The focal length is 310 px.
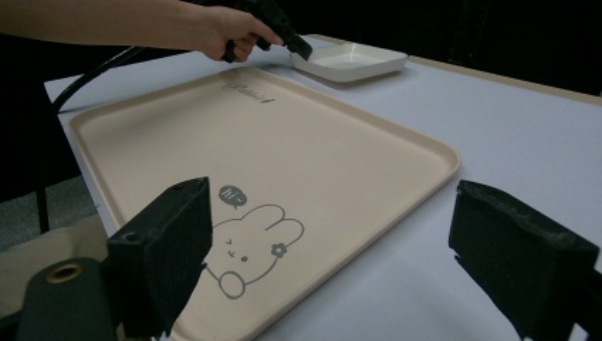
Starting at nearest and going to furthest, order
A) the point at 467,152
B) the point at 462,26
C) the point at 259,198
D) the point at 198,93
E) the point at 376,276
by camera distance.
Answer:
the point at 376,276
the point at 259,198
the point at 467,152
the point at 198,93
the point at 462,26

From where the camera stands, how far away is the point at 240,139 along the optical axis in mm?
333

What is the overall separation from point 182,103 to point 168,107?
20 mm

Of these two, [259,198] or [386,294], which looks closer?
[386,294]

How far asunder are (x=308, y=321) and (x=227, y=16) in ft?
1.35

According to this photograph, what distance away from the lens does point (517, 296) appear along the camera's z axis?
2.84 inches

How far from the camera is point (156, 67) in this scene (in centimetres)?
57.3

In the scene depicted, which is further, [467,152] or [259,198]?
[467,152]

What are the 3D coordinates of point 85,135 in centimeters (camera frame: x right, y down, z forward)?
(-25.3, -4.1, 36.2)

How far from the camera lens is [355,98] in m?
0.41

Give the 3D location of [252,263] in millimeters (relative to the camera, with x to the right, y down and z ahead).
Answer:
(-32, 62, 204)

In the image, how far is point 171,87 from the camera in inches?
17.39

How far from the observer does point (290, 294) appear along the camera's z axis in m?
0.18

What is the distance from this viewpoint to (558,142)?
0.30 meters

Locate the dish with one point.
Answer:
(351,60)

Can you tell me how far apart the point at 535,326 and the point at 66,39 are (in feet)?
1.56

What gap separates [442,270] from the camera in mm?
196

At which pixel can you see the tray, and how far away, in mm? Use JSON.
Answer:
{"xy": [257, 149], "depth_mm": 315}

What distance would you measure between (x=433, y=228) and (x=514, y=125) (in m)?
0.20
